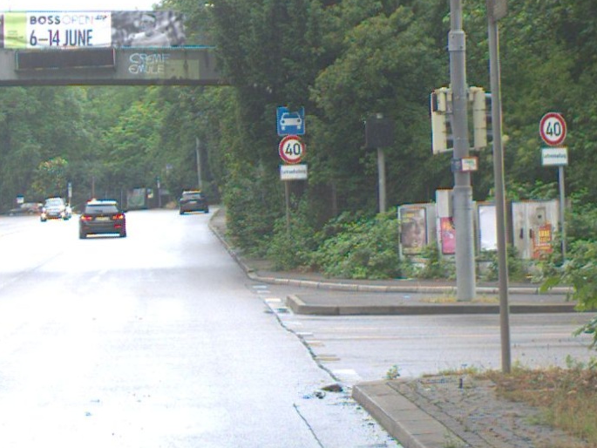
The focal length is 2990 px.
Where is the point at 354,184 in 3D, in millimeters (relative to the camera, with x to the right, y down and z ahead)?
(1155, -830, 62408)

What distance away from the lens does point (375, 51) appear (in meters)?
62.1

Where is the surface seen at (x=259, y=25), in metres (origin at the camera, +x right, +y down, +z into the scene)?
(-0.85, -4.25, 64.43)

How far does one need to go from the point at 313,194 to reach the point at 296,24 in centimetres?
848

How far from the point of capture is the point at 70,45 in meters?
74.2

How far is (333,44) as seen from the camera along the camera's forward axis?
6240cm

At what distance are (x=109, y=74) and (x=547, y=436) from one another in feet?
188

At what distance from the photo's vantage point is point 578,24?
68609mm

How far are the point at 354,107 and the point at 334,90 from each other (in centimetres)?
163

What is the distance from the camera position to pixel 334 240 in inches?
2458

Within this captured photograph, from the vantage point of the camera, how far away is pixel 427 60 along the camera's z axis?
200 ft

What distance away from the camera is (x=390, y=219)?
203 ft

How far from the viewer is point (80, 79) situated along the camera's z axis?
7629cm

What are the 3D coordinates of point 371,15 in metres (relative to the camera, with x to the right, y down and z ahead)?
(1.52, -4.30, 62.11)

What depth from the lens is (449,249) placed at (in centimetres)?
5645
